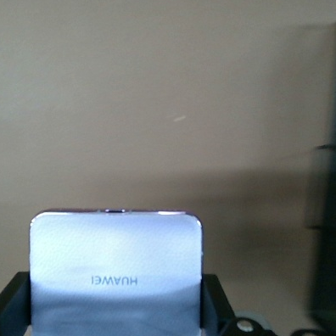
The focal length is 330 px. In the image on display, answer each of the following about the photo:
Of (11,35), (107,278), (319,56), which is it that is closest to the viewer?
(107,278)

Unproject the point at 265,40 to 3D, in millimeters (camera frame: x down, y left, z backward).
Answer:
(-132, -100, -347)

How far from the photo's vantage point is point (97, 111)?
0.334 metres

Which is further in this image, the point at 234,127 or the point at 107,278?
the point at 234,127

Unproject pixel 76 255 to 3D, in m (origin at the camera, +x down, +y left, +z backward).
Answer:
(0.037, 0.038, -0.134)

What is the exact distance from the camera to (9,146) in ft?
1.075

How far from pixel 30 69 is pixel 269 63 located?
246 mm

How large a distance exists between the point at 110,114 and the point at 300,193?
221 mm

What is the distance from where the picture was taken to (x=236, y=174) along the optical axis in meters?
0.357

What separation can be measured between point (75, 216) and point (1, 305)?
1.70 inches

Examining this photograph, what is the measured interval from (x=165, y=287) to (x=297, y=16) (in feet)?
1.068

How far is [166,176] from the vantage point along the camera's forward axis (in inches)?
13.75

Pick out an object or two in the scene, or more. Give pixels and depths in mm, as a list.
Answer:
- small pale lilac phone [116,280]: 135 mm

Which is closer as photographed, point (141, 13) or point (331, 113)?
point (141, 13)

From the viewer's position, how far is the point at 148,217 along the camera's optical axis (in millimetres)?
139

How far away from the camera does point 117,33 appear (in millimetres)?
329

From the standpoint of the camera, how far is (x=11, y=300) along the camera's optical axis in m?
0.123

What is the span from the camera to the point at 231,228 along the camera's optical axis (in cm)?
36.2
